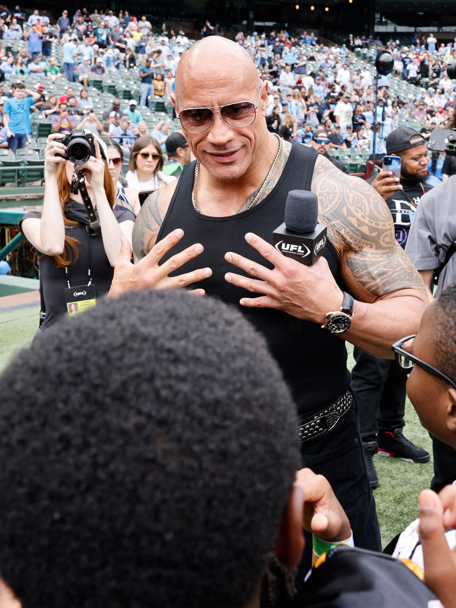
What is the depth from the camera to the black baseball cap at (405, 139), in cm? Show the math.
Opposite edges: (386, 153), (424, 139)
Physical span across the line of sight: about 30.2 cm
Span in pixels = sqrt((424 - 386)^2 + (153 - 139)^2) = 40 px
Focal length: about 710 px
Distance = focal length * physical span / span in pixels = 710 * 30.2 / 40 = 536.0 cm
